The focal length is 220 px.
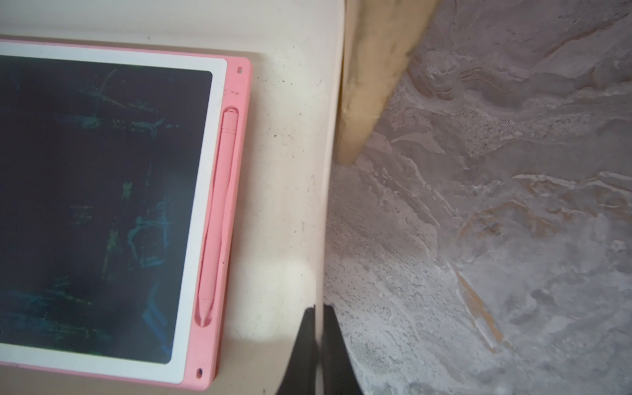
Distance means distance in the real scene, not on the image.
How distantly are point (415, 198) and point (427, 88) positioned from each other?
3.00 inches

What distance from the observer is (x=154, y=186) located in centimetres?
12.9

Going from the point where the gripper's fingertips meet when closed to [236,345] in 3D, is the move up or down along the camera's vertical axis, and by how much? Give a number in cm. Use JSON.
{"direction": "down", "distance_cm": 4.1}

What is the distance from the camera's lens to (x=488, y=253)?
0.15 meters

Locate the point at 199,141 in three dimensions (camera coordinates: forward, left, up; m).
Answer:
(0.129, 0.068, 0.029)

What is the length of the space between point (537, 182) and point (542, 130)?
0.115ft

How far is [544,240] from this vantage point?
148 millimetres

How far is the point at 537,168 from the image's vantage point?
153 millimetres

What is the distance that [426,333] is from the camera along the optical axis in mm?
146

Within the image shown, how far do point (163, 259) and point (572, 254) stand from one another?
0.846 ft

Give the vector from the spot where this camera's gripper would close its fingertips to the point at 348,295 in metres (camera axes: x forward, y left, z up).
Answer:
(0.055, -0.021, -0.013)

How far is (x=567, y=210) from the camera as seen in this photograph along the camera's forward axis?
15.0 cm

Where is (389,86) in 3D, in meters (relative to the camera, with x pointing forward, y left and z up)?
(0.061, -0.020, 0.028)

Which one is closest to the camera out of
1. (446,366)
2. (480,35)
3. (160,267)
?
(160,267)

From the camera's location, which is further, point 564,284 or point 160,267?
point 564,284

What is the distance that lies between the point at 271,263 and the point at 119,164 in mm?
107

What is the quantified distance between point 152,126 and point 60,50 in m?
0.07

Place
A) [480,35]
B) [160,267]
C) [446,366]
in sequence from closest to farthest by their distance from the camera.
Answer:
[160,267] < [446,366] < [480,35]

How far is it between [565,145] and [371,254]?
6.02 inches

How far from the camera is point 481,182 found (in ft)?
0.50

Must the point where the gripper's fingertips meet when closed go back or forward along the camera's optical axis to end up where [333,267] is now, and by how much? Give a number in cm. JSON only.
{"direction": "forward", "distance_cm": 5.7}

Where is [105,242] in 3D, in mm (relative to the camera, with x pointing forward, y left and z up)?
(127, 121, -26)

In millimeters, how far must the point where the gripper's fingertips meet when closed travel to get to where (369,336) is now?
73

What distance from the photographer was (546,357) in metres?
0.14

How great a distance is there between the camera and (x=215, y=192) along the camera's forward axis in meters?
0.13

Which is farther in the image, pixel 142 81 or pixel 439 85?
pixel 439 85

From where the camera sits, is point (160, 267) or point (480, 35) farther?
point (480, 35)
